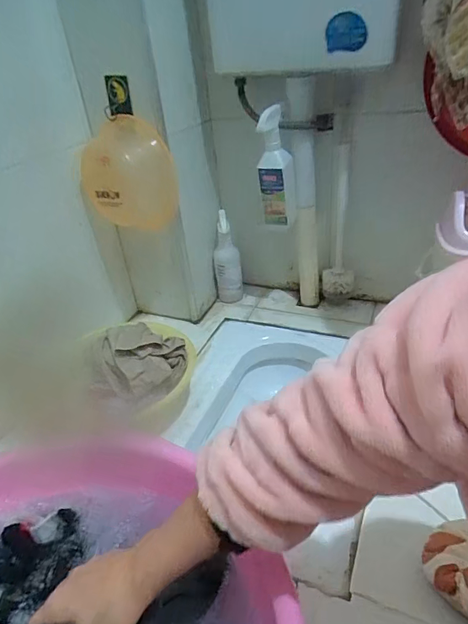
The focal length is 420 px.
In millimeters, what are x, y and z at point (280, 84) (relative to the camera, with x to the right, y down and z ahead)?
(84, -416, 769)

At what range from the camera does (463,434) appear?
22.0 cm

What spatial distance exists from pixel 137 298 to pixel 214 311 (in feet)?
0.666

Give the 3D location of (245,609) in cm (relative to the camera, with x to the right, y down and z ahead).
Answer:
(1.1, 28.7, 40.5)

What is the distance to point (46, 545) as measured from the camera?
1.608 ft

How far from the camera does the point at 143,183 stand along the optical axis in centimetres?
82.6

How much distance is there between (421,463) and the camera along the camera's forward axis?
0.791 feet

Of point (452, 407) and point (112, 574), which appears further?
point (112, 574)

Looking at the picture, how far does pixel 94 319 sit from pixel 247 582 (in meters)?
0.771

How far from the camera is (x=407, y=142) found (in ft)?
2.859

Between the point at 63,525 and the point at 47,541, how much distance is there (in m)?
0.022

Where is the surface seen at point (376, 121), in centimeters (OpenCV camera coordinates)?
(27.0, -36.0, 79.5)

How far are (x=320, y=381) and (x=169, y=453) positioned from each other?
31.0 centimetres

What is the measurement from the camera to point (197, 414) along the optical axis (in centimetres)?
83.6

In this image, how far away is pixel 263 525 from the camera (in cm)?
29.3

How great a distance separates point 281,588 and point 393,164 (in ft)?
2.795

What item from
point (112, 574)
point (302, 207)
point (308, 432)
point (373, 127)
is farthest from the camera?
point (302, 207)

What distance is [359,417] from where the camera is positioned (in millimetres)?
254

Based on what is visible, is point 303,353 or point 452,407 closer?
point 452,407

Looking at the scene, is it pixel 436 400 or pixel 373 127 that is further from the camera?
pixel 373 127

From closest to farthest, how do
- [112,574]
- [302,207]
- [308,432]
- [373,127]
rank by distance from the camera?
[308,432] → [112,574] → [373,127] → [302,207]

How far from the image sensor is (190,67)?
0.843 meters

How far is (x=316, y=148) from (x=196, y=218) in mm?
324
